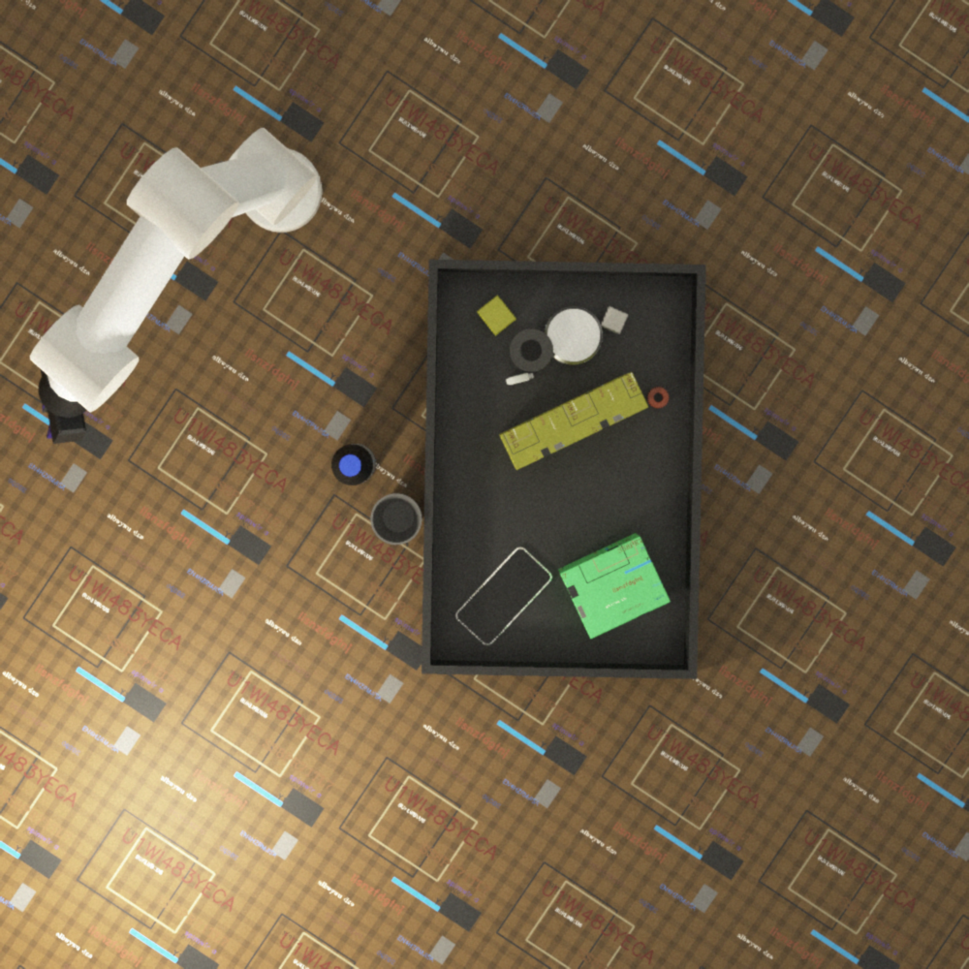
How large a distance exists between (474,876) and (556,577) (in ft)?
1.521

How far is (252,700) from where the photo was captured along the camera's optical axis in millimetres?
3203

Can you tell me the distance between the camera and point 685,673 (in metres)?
3.127

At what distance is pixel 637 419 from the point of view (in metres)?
3.188

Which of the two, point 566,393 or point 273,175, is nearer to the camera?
point 273,175

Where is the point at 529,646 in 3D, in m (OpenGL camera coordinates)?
(0.067, -0.241, -3.198)

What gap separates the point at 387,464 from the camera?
10.475ft

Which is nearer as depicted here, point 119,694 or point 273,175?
point 273,175

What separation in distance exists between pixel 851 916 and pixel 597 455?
0.784 meters

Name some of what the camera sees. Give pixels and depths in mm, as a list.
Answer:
- can [574, 334]: 3150 mm

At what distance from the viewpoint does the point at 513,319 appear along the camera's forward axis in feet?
10.351

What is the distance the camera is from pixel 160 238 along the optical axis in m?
2.597

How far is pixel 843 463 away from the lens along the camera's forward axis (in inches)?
125.74

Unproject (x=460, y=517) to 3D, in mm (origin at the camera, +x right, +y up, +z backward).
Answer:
(-35, -50, -3192)

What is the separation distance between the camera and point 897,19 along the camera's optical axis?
10.417ft

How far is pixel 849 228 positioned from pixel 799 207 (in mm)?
79

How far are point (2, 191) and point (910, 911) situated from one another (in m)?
1.720

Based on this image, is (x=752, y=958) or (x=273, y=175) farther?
(x=752, y=958)
